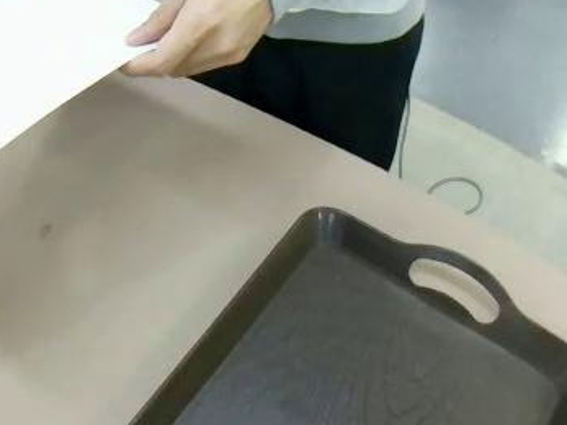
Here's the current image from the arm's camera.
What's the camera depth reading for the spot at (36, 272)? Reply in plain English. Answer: Estimated at 0.490 meters.
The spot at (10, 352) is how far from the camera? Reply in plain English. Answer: Around 0.445 meters.
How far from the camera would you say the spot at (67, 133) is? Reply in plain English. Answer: It's roughly 0.579 meters from the lens.
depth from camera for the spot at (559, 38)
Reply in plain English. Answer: Looks like 2.026 meters.
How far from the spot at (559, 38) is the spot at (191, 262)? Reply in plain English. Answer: About 2.025 meters.
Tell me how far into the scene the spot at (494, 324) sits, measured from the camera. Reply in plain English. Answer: Roughly 0.451 meters from the viewpoint.
